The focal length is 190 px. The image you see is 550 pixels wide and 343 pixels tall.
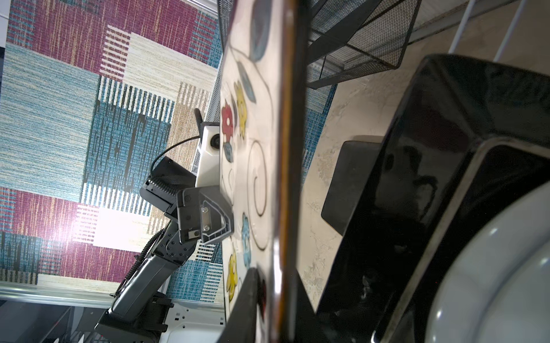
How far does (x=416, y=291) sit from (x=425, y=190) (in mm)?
55

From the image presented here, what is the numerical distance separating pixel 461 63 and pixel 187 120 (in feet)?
2.26

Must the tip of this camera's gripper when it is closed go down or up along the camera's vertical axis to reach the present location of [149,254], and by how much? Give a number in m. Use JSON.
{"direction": "down", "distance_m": 0.085}

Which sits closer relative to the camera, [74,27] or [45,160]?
[74,27]

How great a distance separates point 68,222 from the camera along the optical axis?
64.8 cm

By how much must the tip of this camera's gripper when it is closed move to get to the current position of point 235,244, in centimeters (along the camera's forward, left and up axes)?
(7.9, 3.1, -1.3)

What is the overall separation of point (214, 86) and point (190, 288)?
0.75m

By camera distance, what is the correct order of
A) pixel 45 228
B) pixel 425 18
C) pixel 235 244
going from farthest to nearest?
pixel 45 228
pixel 425 18
pixel 235 244

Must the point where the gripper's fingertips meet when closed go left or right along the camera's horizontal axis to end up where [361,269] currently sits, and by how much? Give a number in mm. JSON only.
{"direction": "right", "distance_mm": 60}

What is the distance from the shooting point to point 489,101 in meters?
0.10

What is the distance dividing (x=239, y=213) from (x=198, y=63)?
63.7 cm

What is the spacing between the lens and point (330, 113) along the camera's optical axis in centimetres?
66.3

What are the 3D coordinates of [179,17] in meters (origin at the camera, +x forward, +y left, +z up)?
(0.592, 0.283, 0.437)

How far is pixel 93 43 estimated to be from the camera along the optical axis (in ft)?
1.84

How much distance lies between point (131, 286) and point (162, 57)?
59.4 cm

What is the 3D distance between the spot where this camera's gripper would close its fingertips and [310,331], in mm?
41

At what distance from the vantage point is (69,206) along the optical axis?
25.15 inches

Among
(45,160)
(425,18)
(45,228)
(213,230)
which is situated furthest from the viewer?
(45,228)

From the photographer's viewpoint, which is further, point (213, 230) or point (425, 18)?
point (425, 18)

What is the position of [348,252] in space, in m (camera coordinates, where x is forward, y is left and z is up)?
(0.130, -0.052, -0.053)

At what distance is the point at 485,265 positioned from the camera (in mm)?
92

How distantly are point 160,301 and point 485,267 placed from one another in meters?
0.52

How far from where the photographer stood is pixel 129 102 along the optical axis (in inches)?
24.05

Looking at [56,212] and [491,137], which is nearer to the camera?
[491,137]

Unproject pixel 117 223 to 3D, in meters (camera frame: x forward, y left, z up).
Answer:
(0.683, 0.546, -0.182)

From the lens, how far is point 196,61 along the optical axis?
2.060ft

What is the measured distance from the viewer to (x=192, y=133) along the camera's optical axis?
672 mm
